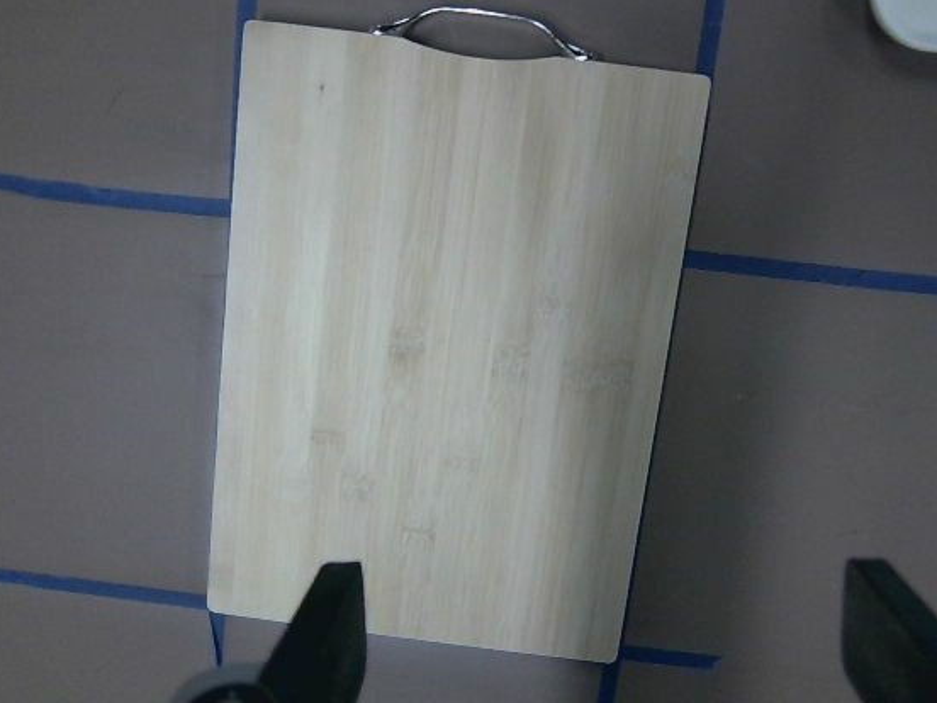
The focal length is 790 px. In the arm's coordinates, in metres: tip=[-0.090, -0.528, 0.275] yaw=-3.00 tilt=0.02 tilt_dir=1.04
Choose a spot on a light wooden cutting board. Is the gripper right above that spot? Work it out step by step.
Light wooden cutting board: at (457, 228)
Going straight down, the gripper lands at: (568, 340)
Offset right in the image ~ -0.058 m
Offset up in the image ~ 0.062 m
Image right, in the arm's axes = (cos(yaw), sin(yaw)) = (cos(-3.00), sin(-3.00)) = (-0.990, -0.141)
Image up, in the arm's axes = (-sin(yaw), cos(yaw)) = (0.141, -0.990)
Move = offset right * image right + offset up * image up = -0.058 * (-0.990, -0.141) + 0.062 * (0.141, -0.990) = (0.066, -0.053) m
Target = tip + move = (-0.090, -0.528) + (0.066, -0.053) = (-0.024, -0.581) m
Distance to move = sqrt(0.066**2 + (-0.053)**2) = 0.085 m
Lined up (within 0.02 m)? 0.085 >= 0.02, so no
